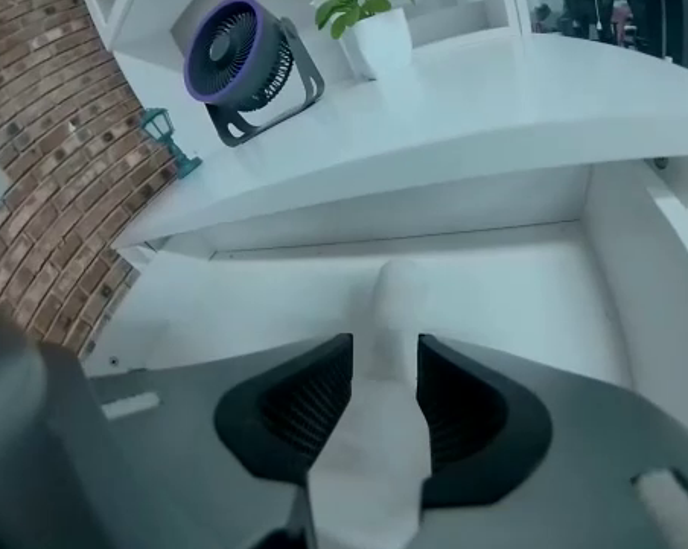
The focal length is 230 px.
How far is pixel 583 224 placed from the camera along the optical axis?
0.12 meters

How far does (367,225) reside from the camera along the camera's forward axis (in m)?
0.21

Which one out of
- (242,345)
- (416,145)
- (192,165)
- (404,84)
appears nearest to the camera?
(416,145)

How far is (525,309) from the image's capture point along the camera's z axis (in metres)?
0.13

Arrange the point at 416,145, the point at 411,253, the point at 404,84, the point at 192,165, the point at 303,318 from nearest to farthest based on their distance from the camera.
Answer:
the point at 416,145, the point at 404,84, the point at 411,253, the point at 303,318, the point at 192,165

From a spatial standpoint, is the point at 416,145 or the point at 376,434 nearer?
the point at 416,145

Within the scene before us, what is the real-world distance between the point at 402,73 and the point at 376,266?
0.659 ft

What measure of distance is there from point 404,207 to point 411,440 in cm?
16.6

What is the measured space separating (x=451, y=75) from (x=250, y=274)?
321 millimetres

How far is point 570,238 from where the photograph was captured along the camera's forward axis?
12.6cm

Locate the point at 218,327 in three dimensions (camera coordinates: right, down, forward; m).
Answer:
(-0.161, 0.071, 0.291)

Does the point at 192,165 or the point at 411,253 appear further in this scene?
the point at 192,165

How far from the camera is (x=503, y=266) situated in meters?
0.15

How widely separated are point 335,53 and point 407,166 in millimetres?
547

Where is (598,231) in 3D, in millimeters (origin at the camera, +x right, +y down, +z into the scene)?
(171, -20, 96)

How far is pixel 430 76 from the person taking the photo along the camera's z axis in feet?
0.41

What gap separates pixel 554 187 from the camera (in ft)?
0.36

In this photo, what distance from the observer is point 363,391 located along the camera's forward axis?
160 millimetres

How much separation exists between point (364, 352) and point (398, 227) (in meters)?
0.11

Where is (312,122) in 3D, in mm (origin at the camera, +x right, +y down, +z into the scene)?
(-32, -130, 174)

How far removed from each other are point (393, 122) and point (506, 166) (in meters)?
0.06

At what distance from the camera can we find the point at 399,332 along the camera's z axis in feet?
0.55

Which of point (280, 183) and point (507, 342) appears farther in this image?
point (507, 342)
